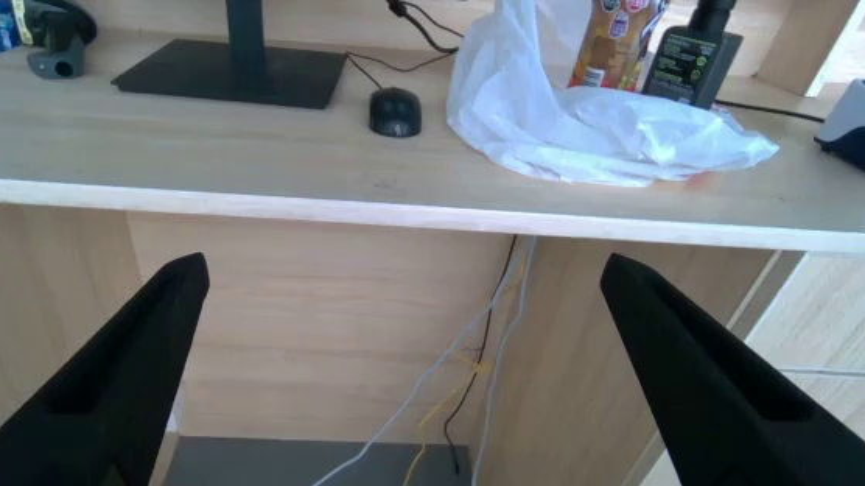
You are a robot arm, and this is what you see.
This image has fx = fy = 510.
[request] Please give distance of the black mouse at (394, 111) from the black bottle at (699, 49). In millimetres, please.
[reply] 298 millimetres
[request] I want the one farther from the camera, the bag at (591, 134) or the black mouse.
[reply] the black mouse
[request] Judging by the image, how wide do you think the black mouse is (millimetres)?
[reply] 47 millimetres
